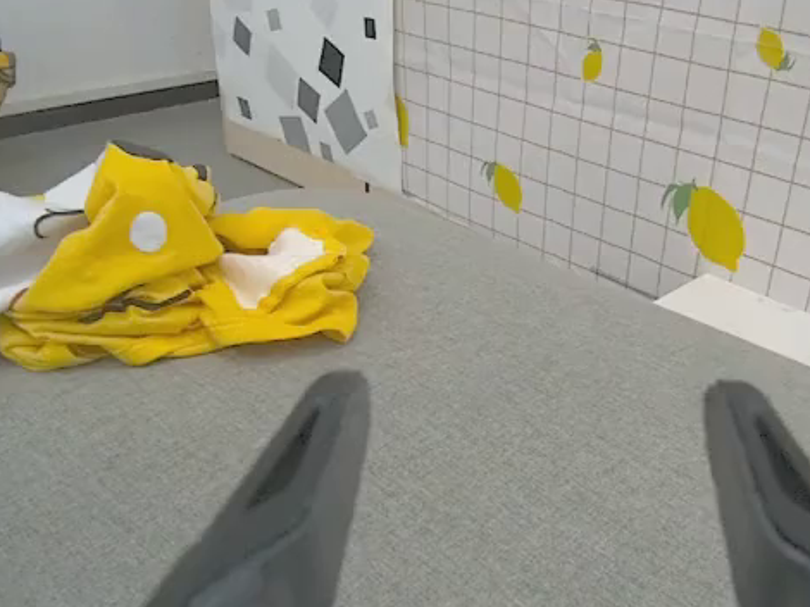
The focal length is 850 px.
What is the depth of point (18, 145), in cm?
171.8
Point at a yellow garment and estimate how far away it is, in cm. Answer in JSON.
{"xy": [71, 275], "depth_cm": 38.2}
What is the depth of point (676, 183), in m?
1.021
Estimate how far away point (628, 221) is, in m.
1.089
